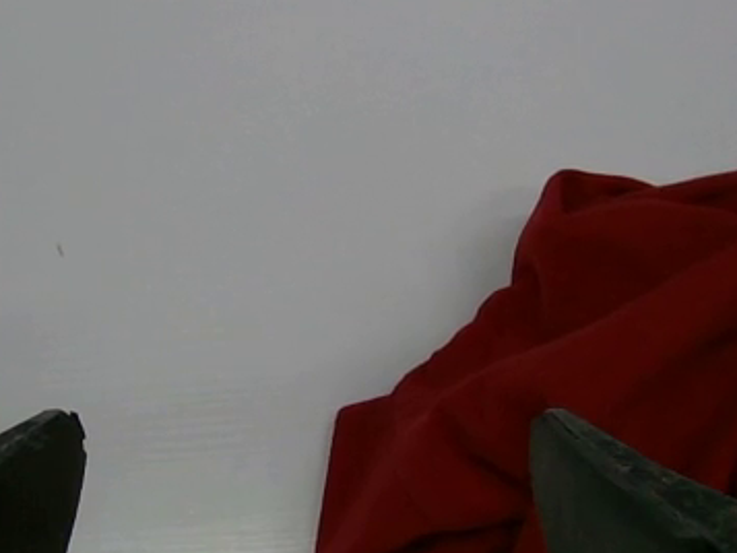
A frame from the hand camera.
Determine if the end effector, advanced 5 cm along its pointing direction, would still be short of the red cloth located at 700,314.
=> Yes.
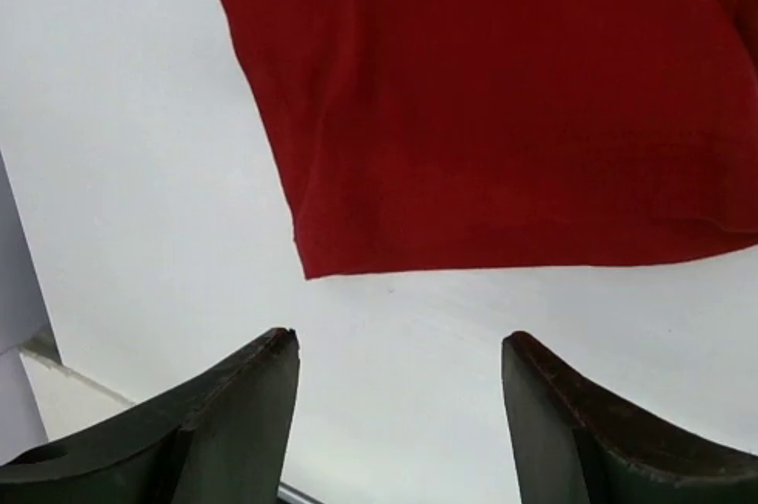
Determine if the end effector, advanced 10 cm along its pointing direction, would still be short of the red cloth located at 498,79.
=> No.
